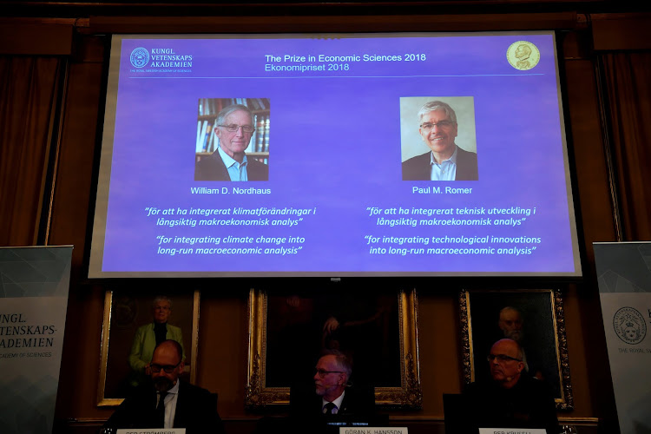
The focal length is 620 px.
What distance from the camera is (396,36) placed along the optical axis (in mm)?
4703

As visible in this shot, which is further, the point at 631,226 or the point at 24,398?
the point at 631,226

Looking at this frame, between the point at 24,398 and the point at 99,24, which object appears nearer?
the point at 24,398

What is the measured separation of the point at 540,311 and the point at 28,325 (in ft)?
11.2

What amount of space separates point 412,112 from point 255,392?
2281 mm

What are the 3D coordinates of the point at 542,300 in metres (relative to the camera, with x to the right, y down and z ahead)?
(1.52, 0.59, 4.34)

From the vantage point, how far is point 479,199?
4.36m

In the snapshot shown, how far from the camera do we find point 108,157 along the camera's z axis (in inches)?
176

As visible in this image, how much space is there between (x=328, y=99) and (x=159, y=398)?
7.78 ft

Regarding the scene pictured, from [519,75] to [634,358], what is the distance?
213cm

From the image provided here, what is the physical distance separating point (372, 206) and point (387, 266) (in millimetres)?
444

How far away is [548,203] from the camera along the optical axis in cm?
435

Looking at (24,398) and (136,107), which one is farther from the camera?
(136,107)

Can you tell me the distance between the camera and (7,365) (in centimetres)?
382

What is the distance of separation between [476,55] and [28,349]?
12.2 ft

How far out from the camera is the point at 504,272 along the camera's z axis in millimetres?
4219

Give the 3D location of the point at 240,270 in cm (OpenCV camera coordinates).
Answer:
(-59, 37, 426)

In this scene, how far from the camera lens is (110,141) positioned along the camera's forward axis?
14.8 feet

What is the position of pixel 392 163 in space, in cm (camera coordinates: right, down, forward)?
(48, -38, 445)

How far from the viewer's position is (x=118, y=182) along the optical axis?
4.43 m

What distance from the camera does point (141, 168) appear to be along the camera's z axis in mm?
4445
